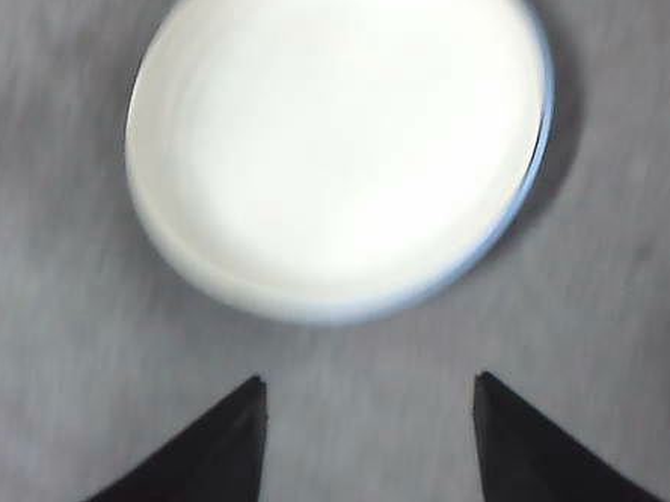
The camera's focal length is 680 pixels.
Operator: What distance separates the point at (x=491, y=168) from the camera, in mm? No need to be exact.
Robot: 307
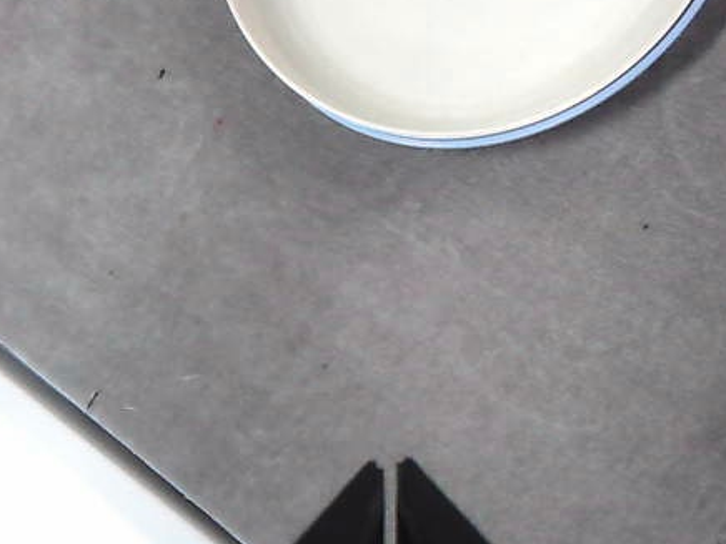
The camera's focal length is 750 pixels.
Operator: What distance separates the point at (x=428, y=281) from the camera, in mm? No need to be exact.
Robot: 308
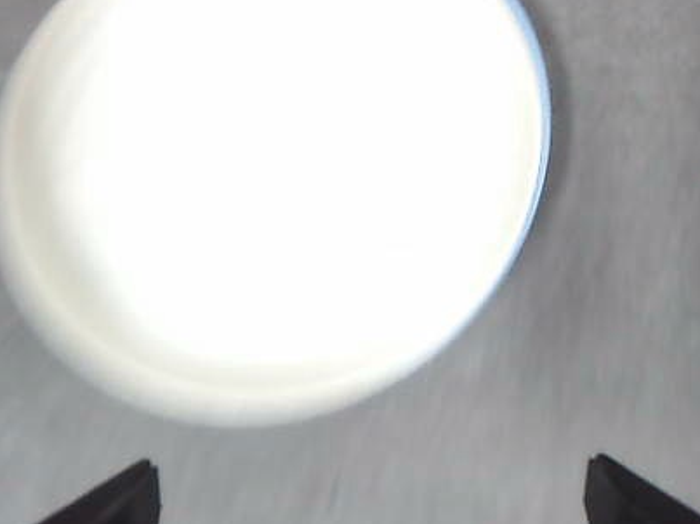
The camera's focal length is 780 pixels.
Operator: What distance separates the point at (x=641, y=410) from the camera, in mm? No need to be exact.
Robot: 278
